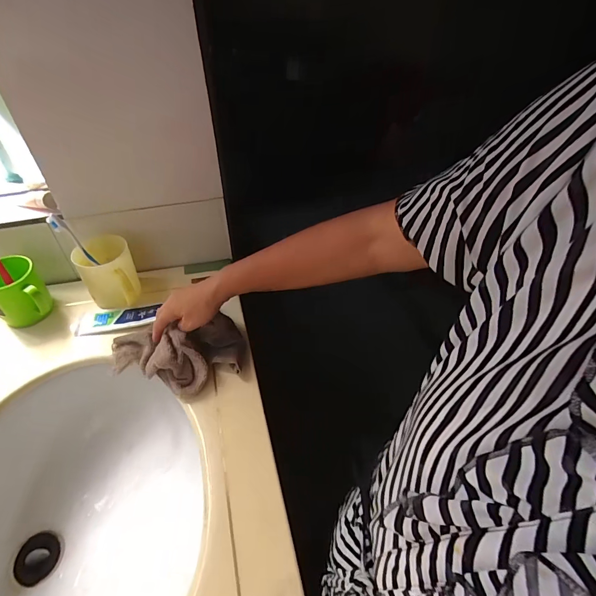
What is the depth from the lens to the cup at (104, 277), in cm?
61.3
